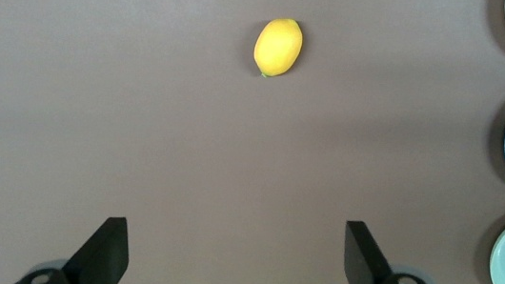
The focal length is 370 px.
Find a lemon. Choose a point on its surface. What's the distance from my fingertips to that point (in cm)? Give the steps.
Where the fingertips would meet: pixel (237, 239), depth: about 16.4 cm
Lemon: pixel (279, 42), depth: about 51.7 cm
Ahead = object depth - fingertip depth = 51.7 - 16.4 = 35.3 cm
Right of the fingertips: about 3.7 cm
Down from the fingertips: about -14.2 cm
Total distance = sqrt(ahead^2 + right^2 + down^2) = sqrt(35.3^2 + 3.7^2 + (-14.2)^2) = 38.2 cm
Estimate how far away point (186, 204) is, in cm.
63.6
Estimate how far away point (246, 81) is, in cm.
58.8
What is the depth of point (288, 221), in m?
0.633
